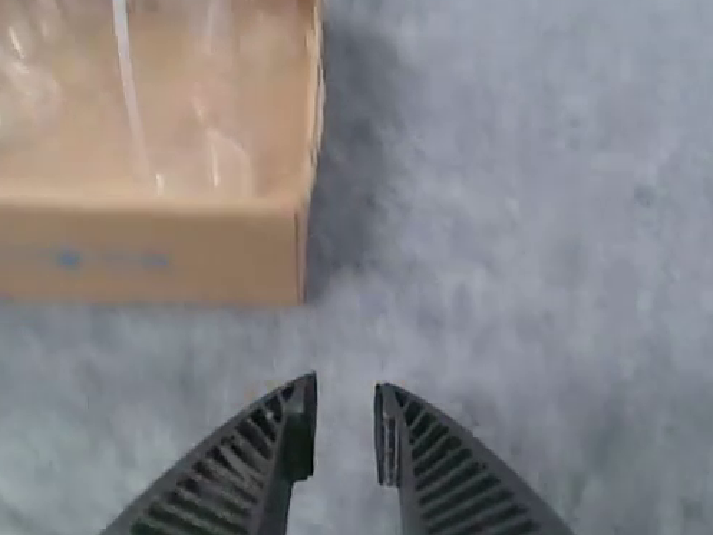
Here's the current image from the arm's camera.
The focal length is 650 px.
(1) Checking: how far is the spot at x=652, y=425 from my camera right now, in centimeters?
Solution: 21.9 cm
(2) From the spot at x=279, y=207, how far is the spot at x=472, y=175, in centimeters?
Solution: 12.5 cm
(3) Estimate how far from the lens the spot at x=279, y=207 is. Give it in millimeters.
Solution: 176 mm
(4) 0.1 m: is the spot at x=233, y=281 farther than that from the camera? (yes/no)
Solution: yes
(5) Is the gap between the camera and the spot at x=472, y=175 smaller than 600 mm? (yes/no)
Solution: yes
